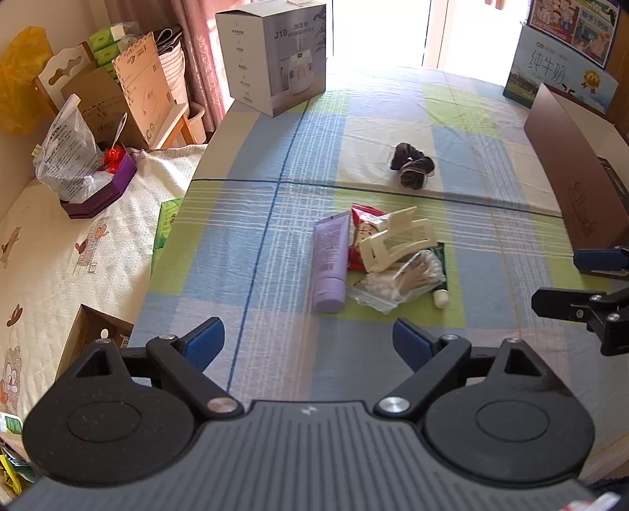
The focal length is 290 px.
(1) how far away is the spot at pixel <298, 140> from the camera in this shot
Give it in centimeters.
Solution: 41.0 cm
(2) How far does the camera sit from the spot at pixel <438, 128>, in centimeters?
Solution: 42.6 cm
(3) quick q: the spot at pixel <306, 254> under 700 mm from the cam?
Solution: yes
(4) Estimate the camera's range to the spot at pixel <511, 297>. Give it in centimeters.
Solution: 26.4 cm
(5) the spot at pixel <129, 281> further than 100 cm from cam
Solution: no
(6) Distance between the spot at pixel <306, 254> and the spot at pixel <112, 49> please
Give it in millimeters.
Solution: 1254 mm
